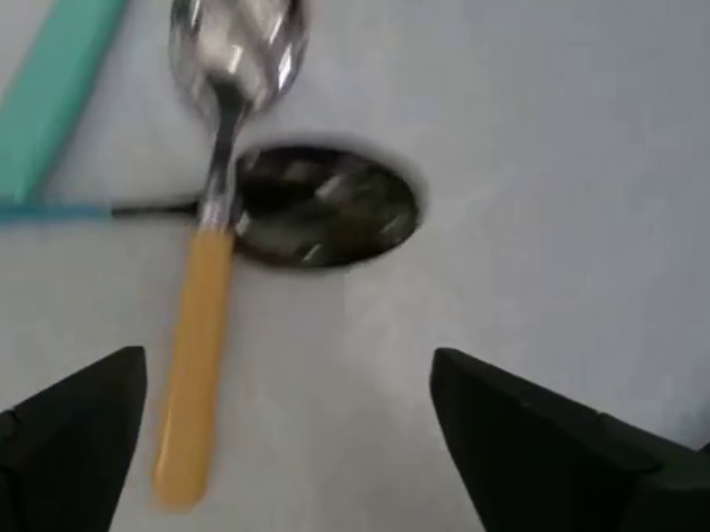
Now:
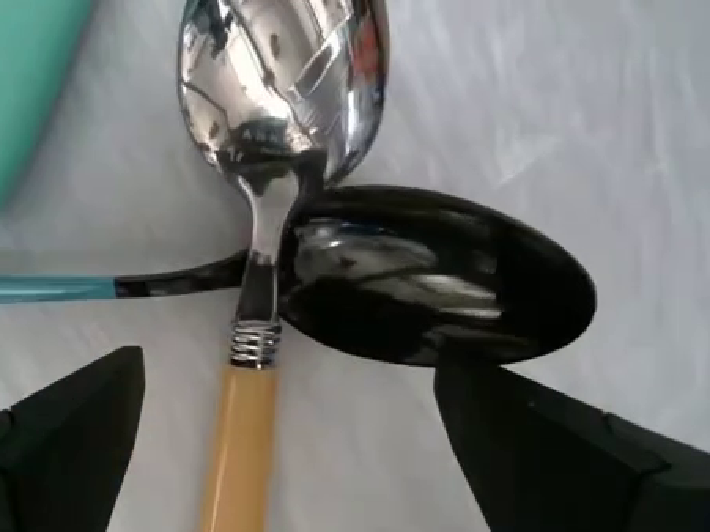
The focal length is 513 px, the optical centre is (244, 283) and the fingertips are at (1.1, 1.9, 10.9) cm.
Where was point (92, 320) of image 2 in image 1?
[91, 242]
